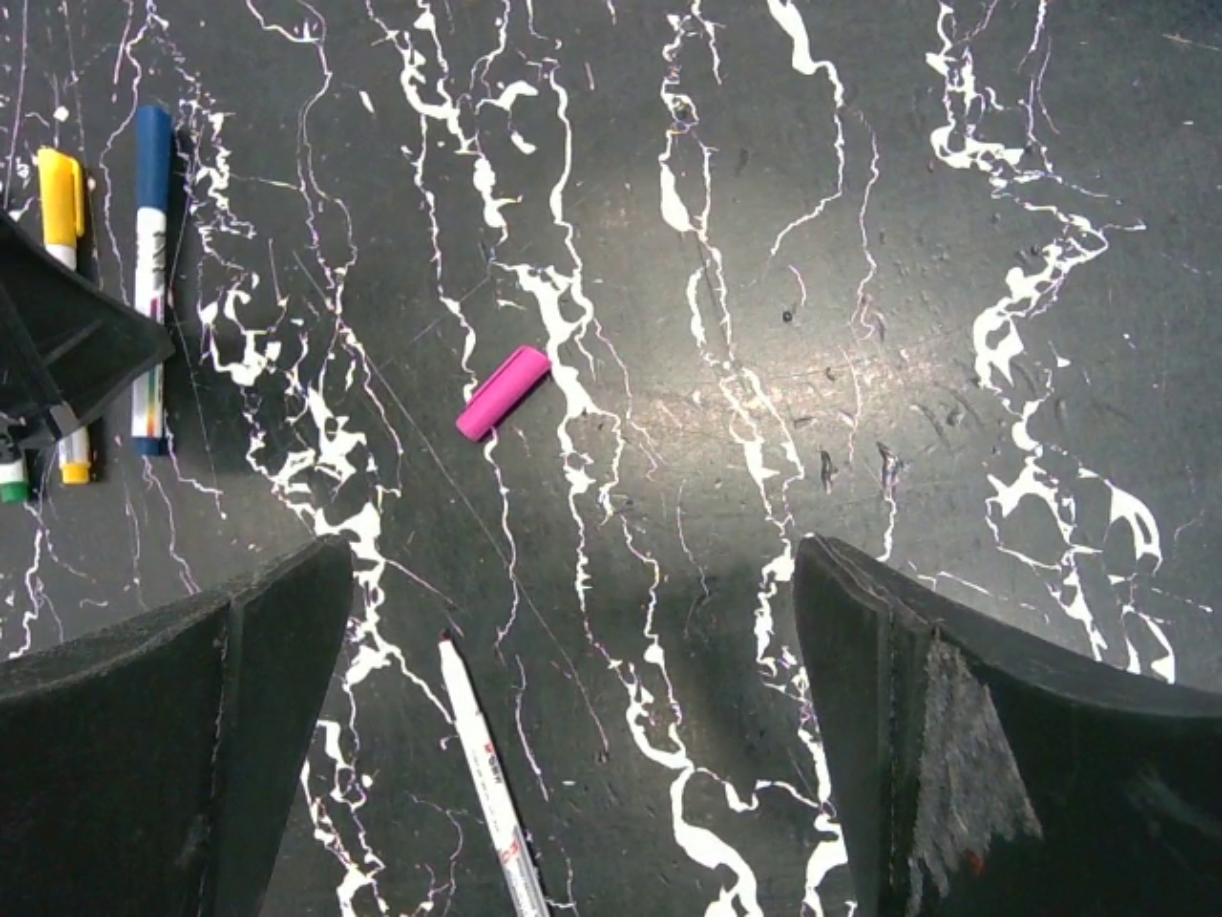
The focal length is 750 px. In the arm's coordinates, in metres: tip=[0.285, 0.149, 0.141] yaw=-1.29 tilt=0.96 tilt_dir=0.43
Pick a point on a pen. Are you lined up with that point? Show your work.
Pen: pixel (468, 721)
Going straight down, the gripper lands at: (654, 533)
Error right in the picture ≈ -0.068 m
Error up in the picture ≈ -0.069 m
Picture right, in the arm's axes = (cos(yaw), sin(yaw)) = (cos(-1.29), sin(-1.29)) = (0.277, -0.961)
Picture up, in the arm's axes = (-sin(yaw), cos(yaw)) = (0.961, 0.277)
Move = error right × picture right + error up × picture up = -0.068 × (0.277, -0.961) + (-0.069) × (0.961, 0.277) = (-0.085, 0.046) m
Goal = tip + move = (0.285, 0.149) + (-0.085, 0.046) = (0.200, 0.195) m
Length of the move = √((-0.085)² + 0.046²) = 0.097 m
Lined up (within 0.02 m)? 0.097 ≥ 0.02, so no
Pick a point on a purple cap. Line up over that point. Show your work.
Purple cap: pixel (527, 363)
Going straight down, the gripper lands at: (654, 533)
Error right in the picture ≈ -0.044 m
Error up in the picture ≈ 0.062 m
Picture right, in the arm's axes = (cos(yaw), sin(yaw)) = (cos(-1.29), sin(-1.29)) = (0.277, -0.961)
Picture up, in the arm's axes = (-sin(yaw), cos(yaw)) = (0.961, 0.277)
Move = error right × picture right + error up × picture up = -0.044 × (0.277, -0.961) + 0.062 × (0.961, 0.277) = (0.047, 0.059) m
Goal = tip + move = (0.285, 0.149) + (0.047, 0.059) = (0.332, 0.208) m
Length of the move = √(0.047² + 0.059²) = 0.075 m
Lined up before the move (within 0.02 m)? 0.075 ≥ 0.02, so no
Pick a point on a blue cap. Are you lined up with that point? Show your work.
Blue cap: pixel (155, 128)
Going straight down, the gripper lands at: (654, 533)
Error right in the picture ≈ -0.199 m
Error up in the picture ≈ 0.164 m
Picture right, in the arm's axes = (cos(yaw), sin(yaw)) = (cos(-1.29), sin(-1.29)) = (0.277, -0.961)
Picture up, in the arm's axes = (-sin(yaw), cos(yaw)) = (0.961, 0.277)
Move = error right × picture right + error up × picture up = -0.199 × (0.277, -0.961) + 0.164 × (0.961, 0.277) = (0.102, 0.237) m
Goal = tip + move = (0.285, 0.149) + (0.102, 0.237) = (0.387, 0.386) m
Length of the move = √(0.102² + 0.237²) = 0.258 m
Lined up (within 0.02 m)? 0.258 ≥ 0.02, so no
